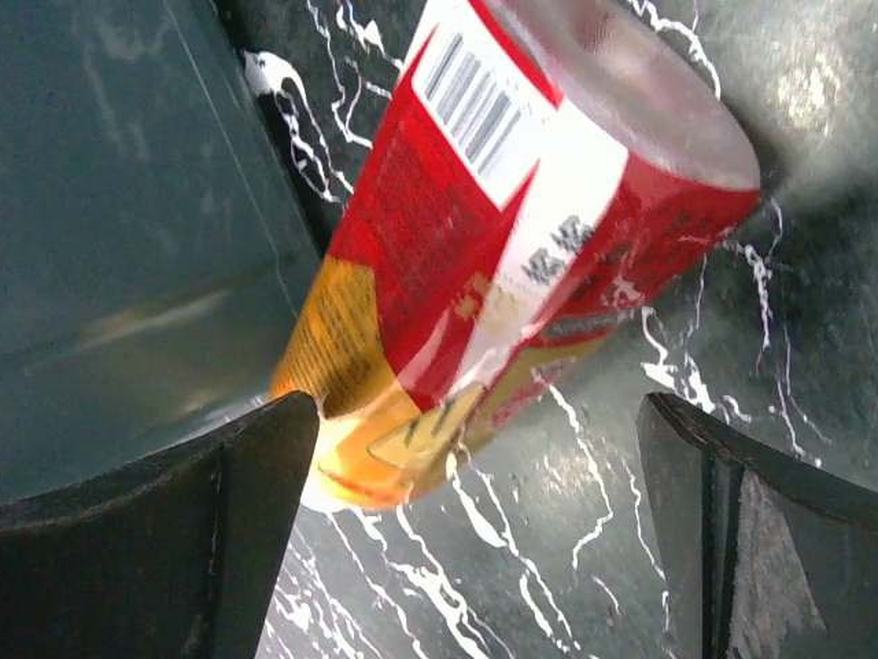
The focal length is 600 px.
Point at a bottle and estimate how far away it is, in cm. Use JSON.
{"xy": [557, 181], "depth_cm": 10.2}
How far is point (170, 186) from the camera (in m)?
0.175
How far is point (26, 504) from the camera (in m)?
0.079
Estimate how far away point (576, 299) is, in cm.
11.9
